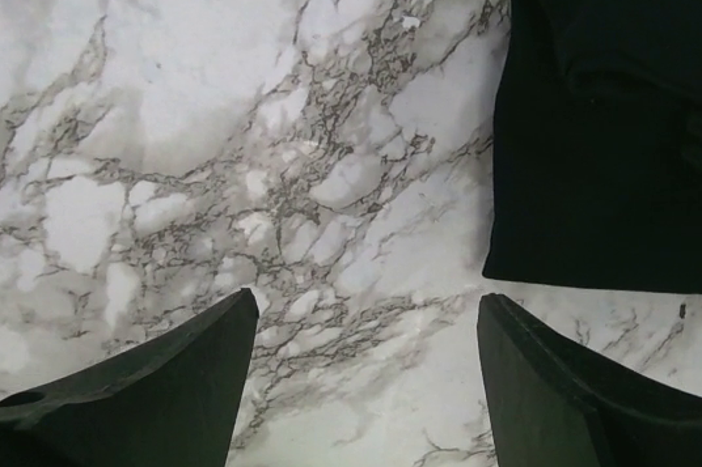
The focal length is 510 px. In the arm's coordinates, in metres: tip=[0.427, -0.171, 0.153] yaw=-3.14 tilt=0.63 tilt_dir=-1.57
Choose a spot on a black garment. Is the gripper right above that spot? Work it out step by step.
Black garment: at (651, 105)
Spot straight below the gripper: (379, 220)
Gap right in the image ≈ 0.130 m
Gap up in the image ≈ 0.059 m
Image right, in the arm's axes = (cos(yaw), sin(yaw)) = (cos(-3.14), sin(-3.14)) = (-1.000, -0.002)
Image up, in the arm's axes = (-sin(yaw), cos(yaw)) = (0.002, -1.000)
Move = gap right × image right + gap up × image up = 0.130 × (-1.000, -0.002) + 0.059 × (0.002, -1.000) = (-0.130, -0.059) m
New position = tip + move = (0.427, -0.171) + (-0.130, -0.059) = (0.297, -0.230) m
Length of the move = √((-0.130)² + (-0.059)²) = 0.143 m
Lined up (within 0.02 m)? 0.143 ≥ 0.02, so no
